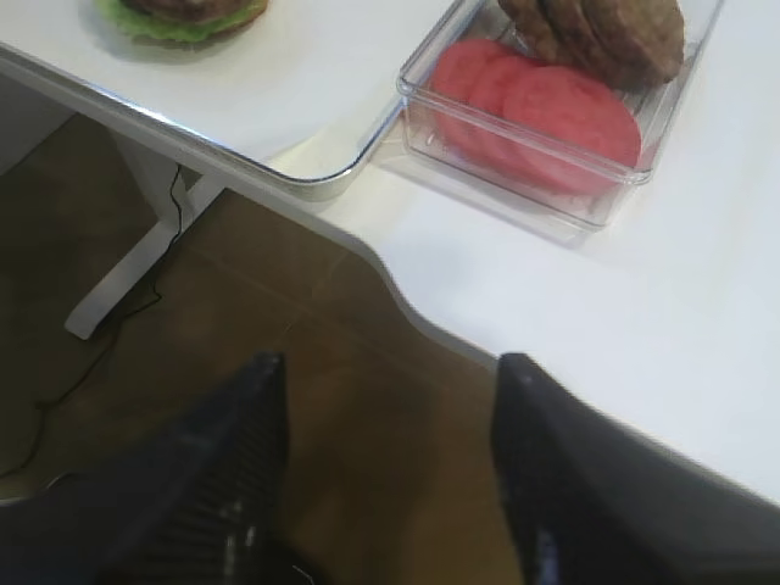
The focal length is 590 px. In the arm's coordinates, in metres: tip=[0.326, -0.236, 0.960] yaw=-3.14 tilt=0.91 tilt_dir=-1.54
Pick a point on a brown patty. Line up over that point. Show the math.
Brown patty: at (642, 33)
Going straight down, the gripper lands at: (400, 510)
Error right in the picture: about 0.131 m
Error up in the picture: about 0.233 m
Picture right, in the arm's axes = (cos(yaw), sin(yaw)) = (cos(-3.14), sin(-3.14)) = (-1.000, -0.002)
Picture up, in the arm's axes = (-sin(yaw), cos(yaw)) = (0.002, -1.000)
Move = error right * picture right + error up * picture up = 0.131 * (-1.000, -0.002) + 0.233 * (0.002, -1.000) = (-0.131, -0.233) m
New position = tip + move = (0.326, -0.236) + (-0.131, -0.233) = (0.195, -0.469) m
Length of the move = sqrt((-0.131)^2 + (-0.233)^2) = 0.267 m
Already lined up (within 0.02 m)? 0.267 >= 0.02, so no
